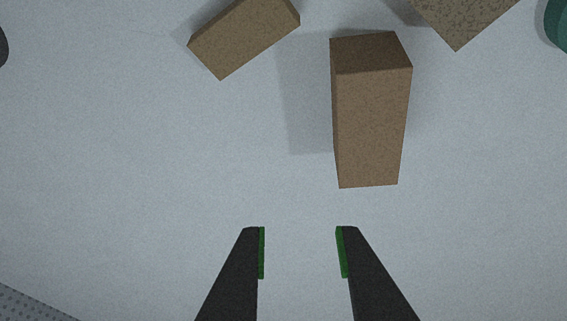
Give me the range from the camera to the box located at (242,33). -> The estimated depth of the box located at (242,33) from the camera is 0.318m.
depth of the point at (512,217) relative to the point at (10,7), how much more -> The depth offset of the point at (512,217) relative to the point at (10,7) is 0.197m.
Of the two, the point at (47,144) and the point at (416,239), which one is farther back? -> Measured from the camera, the farther of the point at (47,144) and the point at (416,239) is the point at (416,239).
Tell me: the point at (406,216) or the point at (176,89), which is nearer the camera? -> Comparing the point at (406,216) and the point at (176,89), the smaller distance from the camera belongs to the point at (176,89).
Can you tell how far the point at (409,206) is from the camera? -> Measured from the camera, the point at (409,206) is 0.514m away.
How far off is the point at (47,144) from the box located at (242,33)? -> Going straight from the box located at (242,33) to the point at (47,144) covers 0.302m.
